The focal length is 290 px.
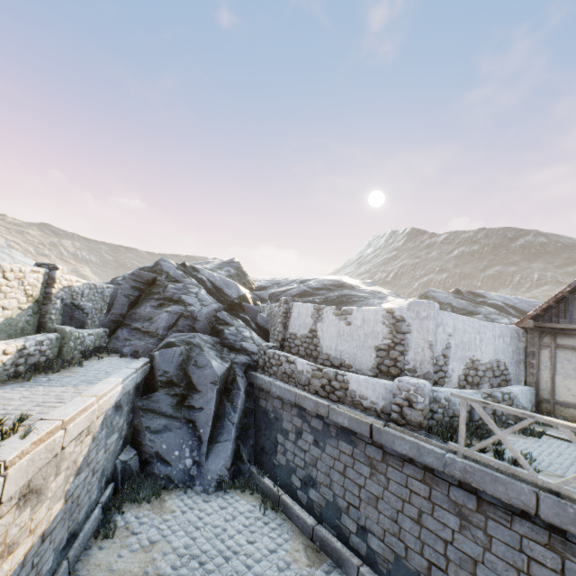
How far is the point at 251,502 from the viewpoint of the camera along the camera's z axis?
8680 mm

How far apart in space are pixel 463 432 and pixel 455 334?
342cm

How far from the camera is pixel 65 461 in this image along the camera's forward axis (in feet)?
17.2

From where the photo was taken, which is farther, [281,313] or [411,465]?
[281,313]

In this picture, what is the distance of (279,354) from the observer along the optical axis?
1098 centimetres

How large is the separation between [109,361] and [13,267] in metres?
4.31

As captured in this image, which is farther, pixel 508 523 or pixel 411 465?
pixel 411 465

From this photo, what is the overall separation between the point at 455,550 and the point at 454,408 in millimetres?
2949

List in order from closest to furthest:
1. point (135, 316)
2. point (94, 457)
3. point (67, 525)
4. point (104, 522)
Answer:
point (67, 525) < point (94, 457) < point (104, 522) < point (135, 316)

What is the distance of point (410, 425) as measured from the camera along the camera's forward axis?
6625mm

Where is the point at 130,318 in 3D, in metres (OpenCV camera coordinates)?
(-7.42, 1.42, 13.53)

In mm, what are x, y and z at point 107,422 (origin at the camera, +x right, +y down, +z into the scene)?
(-4550, 3393, 7262)

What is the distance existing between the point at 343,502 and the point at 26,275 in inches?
430

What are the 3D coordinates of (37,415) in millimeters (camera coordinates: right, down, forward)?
(-4637, 2356, 5328)

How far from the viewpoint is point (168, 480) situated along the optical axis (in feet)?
29.5

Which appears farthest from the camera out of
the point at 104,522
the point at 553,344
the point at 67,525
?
the point at 553,344

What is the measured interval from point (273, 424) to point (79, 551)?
560 centimetres

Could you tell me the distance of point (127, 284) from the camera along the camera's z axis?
545 inches

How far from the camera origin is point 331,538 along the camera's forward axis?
7.07 metres

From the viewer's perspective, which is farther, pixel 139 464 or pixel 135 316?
pixel 135 316

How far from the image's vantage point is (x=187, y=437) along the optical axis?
9711 millimetres

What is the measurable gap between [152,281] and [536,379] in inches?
625

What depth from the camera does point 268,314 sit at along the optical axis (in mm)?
15094
